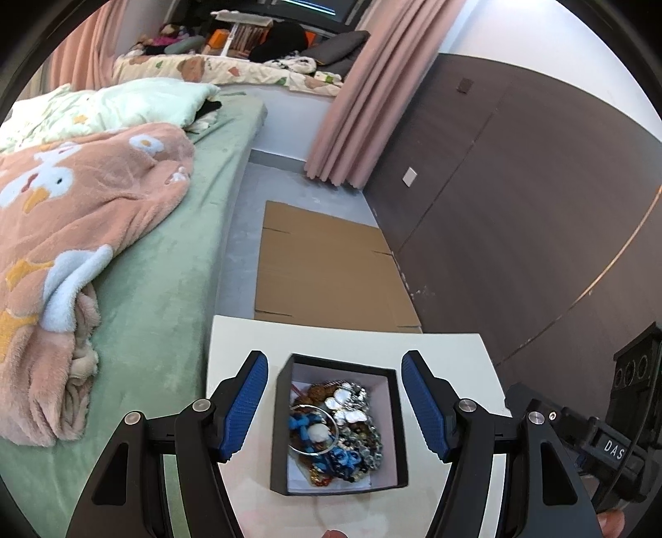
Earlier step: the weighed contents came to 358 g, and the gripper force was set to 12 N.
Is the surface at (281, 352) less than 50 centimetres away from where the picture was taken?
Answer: Yes
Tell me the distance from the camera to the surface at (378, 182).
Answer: 152.3 centimetres
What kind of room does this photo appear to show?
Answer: It appears to be a bedroom, with a bed along the left side.
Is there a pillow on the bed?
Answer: Yes, there is.
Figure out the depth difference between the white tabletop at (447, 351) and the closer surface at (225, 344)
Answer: 12.2 centimetres
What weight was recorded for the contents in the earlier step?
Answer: 358 g
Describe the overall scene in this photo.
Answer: Two black gripper fingers with blue pads reach toward an open box of jewelry on a white table. Behind it are a green-covered bed with a fuzzy blanket, a flattened piece of cardboard on the grey floor, and pink curtains by a window ledge piled with items. A dark brown panelled wall runs along the right side.
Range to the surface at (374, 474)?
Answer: 19.8 centimetres
